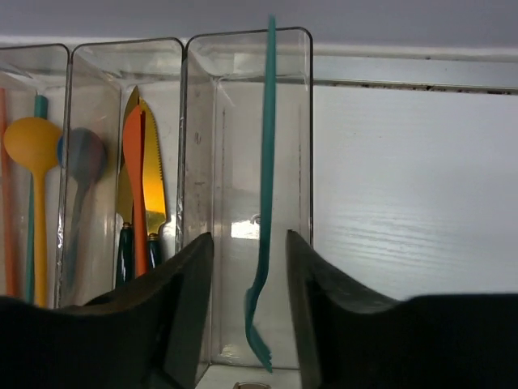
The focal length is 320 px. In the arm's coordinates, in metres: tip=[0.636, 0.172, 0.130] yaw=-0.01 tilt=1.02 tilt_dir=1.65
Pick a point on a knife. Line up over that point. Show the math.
Knife: pixel (151, 173)
Spot straight below the gripper: (272, 239)
Error right in the image ≈ -0.093 m
Error up in the image ≈ 0.051 m
Image right, in the arm's axes = (cos(yaw), sin(yaw)) = (cos(-0.01), sin(-0.01)) = (1.000, -0.010)
Image up, in the arm's axes = (-sin(yaw), cos(yaw)) = (0.010, 1.000)
Move = error right * image right + error up * image up = -0.093 * (1.000, -0.010) + 0.051 * (0.010, 1.000) = (-0.092, 0.052) m
New position = tip + move = (0.636, 0.172) + (-0.092, 0.052) = (0.544, 0.224) m
Length of the move = sqrt((-0.092)^2 + 0.052^2) = 0.106 m
Lined up to begin with (within 0.02 m)? 0.106 >= 0.02, so no
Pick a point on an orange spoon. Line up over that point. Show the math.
Orange spoon: pixel (133, 127)
Spot straight below the gripper: (272, 239)
Error right in the image ≈ -0.106 m
Error up in the image ≈ 0.087 m
Image right, in the arm's axes = (cos(yaw), sin(yaw)) = (cos(-0.01), sin(-0.01)) = (1.000, -0.010)
Image up, in the arm's axes = (-sin(yaw), cos(yaw)) = (0.010, 1.000)
Move = error right * image right + error up * image up = -0.106 * (1.000, -0.010) + 0.087 * (0.010, 1.000) = (-0.105, 0.088) m
New position = tip + move = (0.636, 0.172) + (-0.105, 0.088) = (0.531, 0.260) m
Length of the move = sqrt((-0.105)^2 + 0.088^2) = 0.137 m
Lined up to begin with (within 0.02 m)? 0.137 >= 0.02, so no
